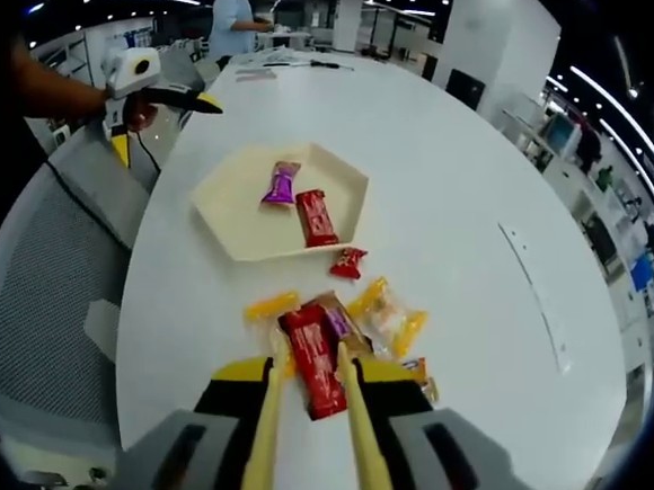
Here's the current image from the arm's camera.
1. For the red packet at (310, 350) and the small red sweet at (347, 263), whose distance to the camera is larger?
small red sweet
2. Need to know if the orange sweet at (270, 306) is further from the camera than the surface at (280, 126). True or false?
false
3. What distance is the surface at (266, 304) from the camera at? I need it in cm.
21.0
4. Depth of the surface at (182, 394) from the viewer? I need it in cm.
14.9
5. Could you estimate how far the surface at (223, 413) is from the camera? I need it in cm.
5.6
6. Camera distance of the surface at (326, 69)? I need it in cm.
84.2
